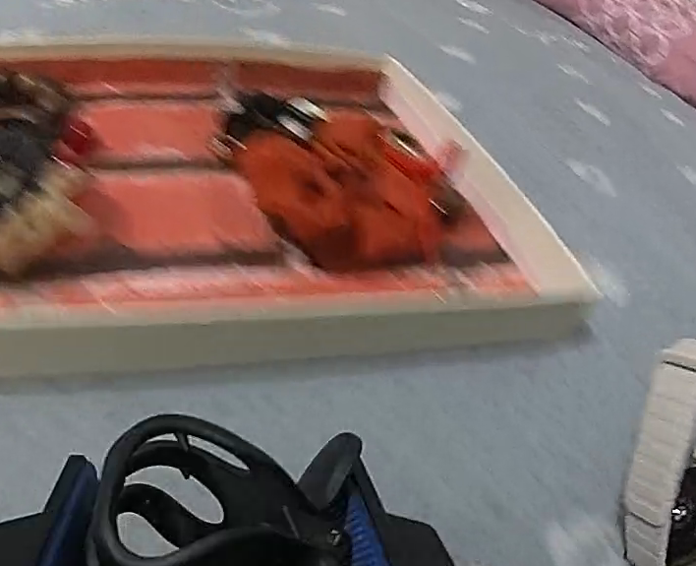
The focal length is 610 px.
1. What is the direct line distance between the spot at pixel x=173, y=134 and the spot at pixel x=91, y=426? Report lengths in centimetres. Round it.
20
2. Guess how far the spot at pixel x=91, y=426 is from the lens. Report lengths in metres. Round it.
0.18
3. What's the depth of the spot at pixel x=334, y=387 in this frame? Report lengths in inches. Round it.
9
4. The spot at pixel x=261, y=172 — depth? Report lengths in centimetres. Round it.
26
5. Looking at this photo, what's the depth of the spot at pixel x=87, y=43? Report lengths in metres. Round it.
0.33
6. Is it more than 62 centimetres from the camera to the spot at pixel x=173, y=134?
no
